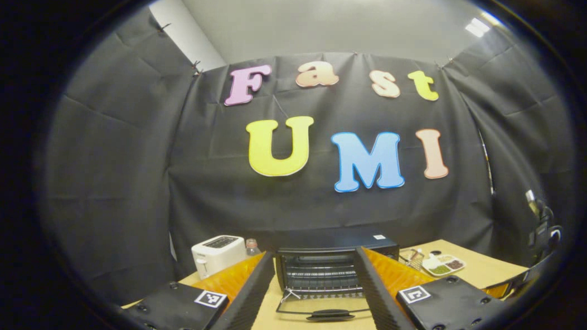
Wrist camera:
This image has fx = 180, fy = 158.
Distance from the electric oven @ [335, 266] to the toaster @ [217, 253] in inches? 16.2 inches
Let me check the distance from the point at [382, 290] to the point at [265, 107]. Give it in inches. 39.5 inches
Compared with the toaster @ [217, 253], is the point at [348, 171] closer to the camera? no
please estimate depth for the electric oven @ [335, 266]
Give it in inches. 21.0 inches
